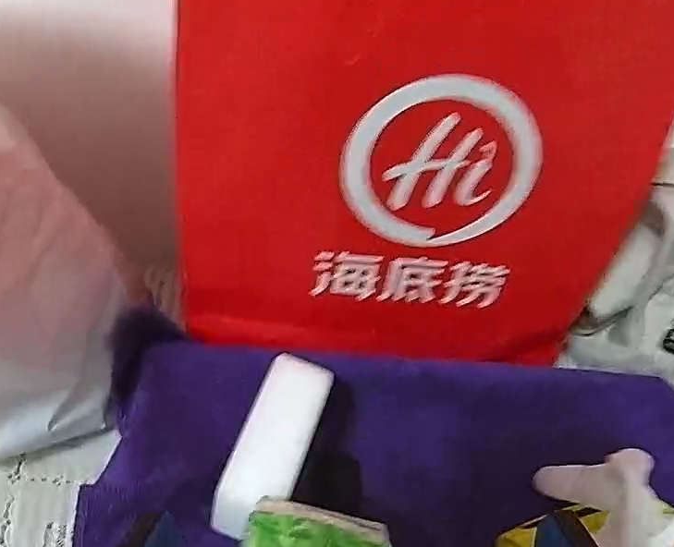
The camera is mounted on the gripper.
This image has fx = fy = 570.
the purple towel at (460, 430) depth from viewpoint ... 313 millimeters
the spot at pixel (417, 61) depth from viewpoint ... 208 millimeters
the spot at pixel (495, 137) depth from viewpoint ... 231 millimeters
the spot at pixel (231, 423) depth from viewpoint ... 287 millimeters
the spot at pixel (132, 212) depth from viewpoint ... 362 millimeters
the white glove at (599, 476) depth from viewpoint ... 247 millimeters
